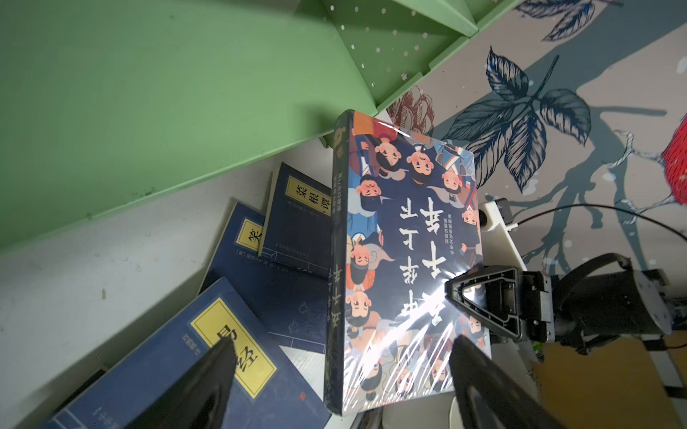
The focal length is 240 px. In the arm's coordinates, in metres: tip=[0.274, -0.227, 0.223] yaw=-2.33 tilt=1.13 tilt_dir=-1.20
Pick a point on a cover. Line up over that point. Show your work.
Cover: pixel (406, 243)
Spot straight below the gripper: (246, 349)
Offset right in the picture ~ 0.119 m
Offset up in the picture ~ 0.082 m
Picture right, in the arm's axes = (cos(yaw), sin(yaw)) = (cos(-2.33), sin(-2.33)) = (-0.688, -0.725)
Picture up, in the arm's axes = (-sin(yaw), cos(yaw)) = (0.725, -0.688)
Move = offset right * picture right + offset up * picture up = 0.119 * (-0.688, -0.725) + 0.082 * (0.725, -0.688) = (-0.022, -0.143) m
Goal = tip + move = (0.274, -0.227) + (-0.022, -0.143) = (0.252, -0.370) m
Distance to move = sqrt((-0.022)**2 + (-0.143)**2) = 0.145 m
Lined up before the move (within 0.02 m)? 0.145 >= 0.02, so no
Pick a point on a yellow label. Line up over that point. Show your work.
Yellow label: pixel (215, 324)
Spot straight below the gripper: (246, 349)
Offset right in the picture ~ 0.008 m, ignoring height (the point only appears left of the landing spot because of the viewpoint)
Offset up in the picture ~ 0.020 m
Picture right, in the arm's axes = (cos(yaw), sin(yaw)) = (cos(-2.33), sin(-2.33)) = (-0.688, -0.725)
Picture up, in the arm's axes = (-sin(yaw), cos(yaw)) = (0.725, -0.688)
Move = offset right * picture right + offset up * picture up = 0.008 * (-0.688, -0.725) + 0.020 * (0.725, -0.688) = (0.009, -0.020) m
Goal = tip + move = (0.274, -0.227) + (0.009, -0.020) = (0.283, -0.247) m
Distance to move = sqrt(0.009**2 + (-0.020)**2) = 0.022 m
Lined up before the move (within 0.02 m)? 0.022 >= 0.02, so no
